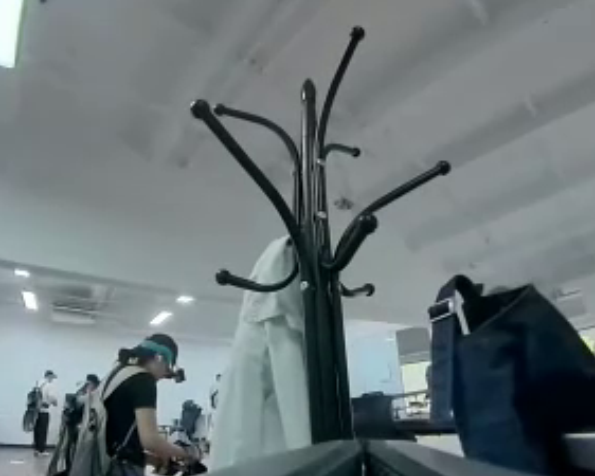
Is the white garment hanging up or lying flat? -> The white garment is hanging up.
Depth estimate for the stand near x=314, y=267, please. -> about 40 centimetres
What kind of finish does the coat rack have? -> smooth and glossy
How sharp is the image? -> slightly soft and grainy
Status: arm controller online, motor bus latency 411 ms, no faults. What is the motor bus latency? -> The motor bus latency is 411 ms.
